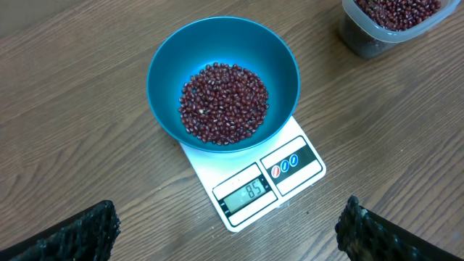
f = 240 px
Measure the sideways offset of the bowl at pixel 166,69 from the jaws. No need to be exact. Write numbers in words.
Left eight centimetres.

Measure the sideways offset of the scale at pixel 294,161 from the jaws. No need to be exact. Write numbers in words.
Right eight centimetres.

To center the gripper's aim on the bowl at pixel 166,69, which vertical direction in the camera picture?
Up.

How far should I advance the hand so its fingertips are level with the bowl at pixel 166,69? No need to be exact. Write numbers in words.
Twenty-two centimetres.

